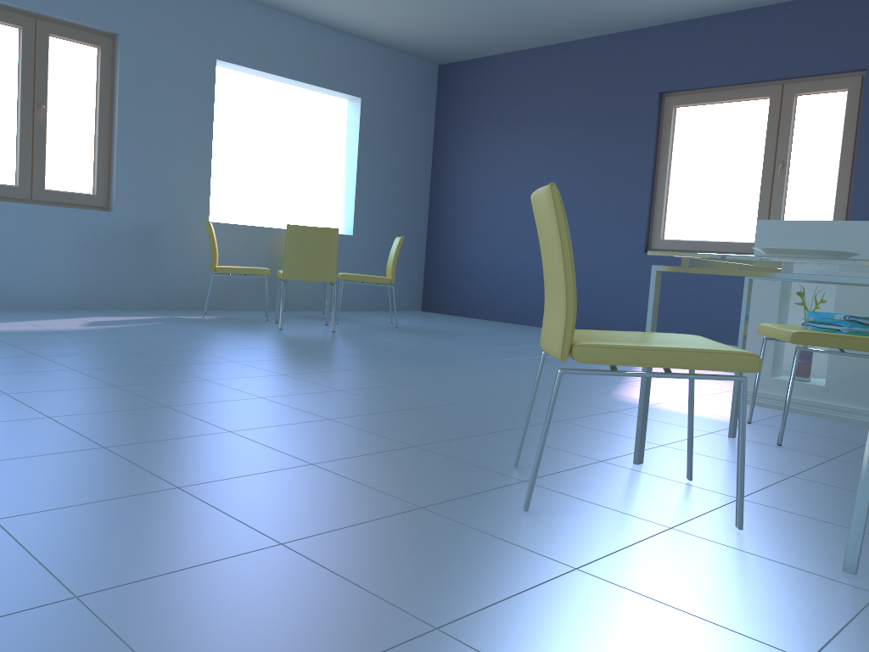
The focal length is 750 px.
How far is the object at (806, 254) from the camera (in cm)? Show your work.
Edge pixels: (755, 251), (857, 255)
Actual size ≈ 25.4 cm
Apparent size = sqrt((857 - 755)^2 + (255 - 251)^2) = 102 px
Depth = focal length * actual size / apparent size = 750 * 25.4 / 102 = 186.8 cm
